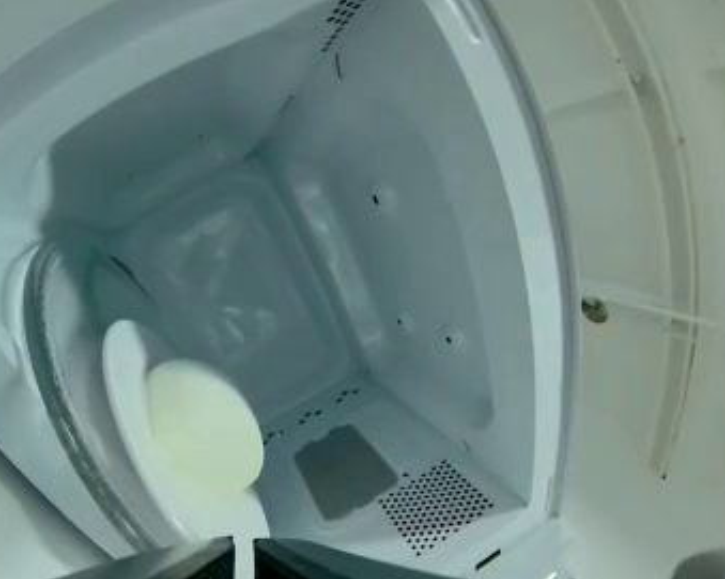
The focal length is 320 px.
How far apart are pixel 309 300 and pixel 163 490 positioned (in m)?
0.28

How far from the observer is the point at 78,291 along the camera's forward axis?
11.9 cm

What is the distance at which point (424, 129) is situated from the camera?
14.8cm

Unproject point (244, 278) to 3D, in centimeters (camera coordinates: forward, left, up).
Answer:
(32.8, 12.0, 1.5)

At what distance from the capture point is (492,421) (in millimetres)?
203

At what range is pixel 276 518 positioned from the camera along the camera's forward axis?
22.2cm

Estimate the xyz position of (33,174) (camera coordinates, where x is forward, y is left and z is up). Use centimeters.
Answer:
(8.8, 12.4, 5.9)

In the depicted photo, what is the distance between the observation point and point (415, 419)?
0.981 feet

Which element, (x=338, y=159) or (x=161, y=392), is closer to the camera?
(x=161, y=392)

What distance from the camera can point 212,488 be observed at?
122mm

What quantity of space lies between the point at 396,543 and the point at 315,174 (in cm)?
29.2

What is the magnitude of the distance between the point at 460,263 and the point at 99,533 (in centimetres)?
20.8

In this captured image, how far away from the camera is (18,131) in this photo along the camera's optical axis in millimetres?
59

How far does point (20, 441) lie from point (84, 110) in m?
0.11

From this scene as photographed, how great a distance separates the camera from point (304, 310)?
0.36 metres

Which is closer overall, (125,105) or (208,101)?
(125,105)

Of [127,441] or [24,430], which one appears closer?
[24,430]
